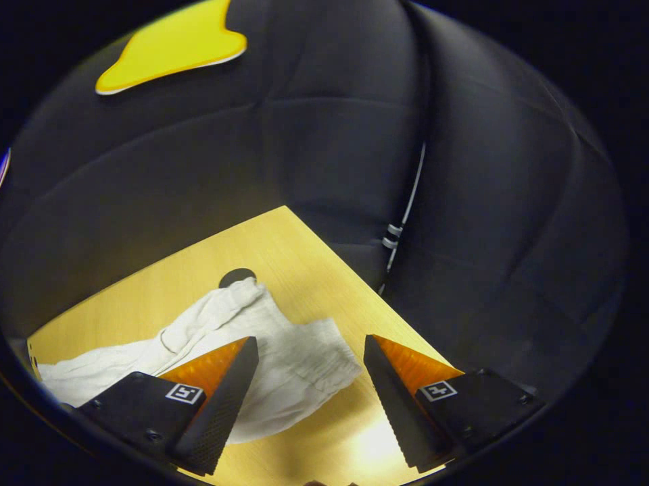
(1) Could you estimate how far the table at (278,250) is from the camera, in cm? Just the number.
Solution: 31.5
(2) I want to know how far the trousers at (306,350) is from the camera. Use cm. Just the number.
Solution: 18.8
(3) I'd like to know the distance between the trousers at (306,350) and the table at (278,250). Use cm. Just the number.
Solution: 17.3
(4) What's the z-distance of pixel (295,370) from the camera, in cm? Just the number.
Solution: 17.0
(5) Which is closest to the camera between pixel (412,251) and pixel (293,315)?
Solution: pixel (293,315)
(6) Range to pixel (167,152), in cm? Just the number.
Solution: 19.2
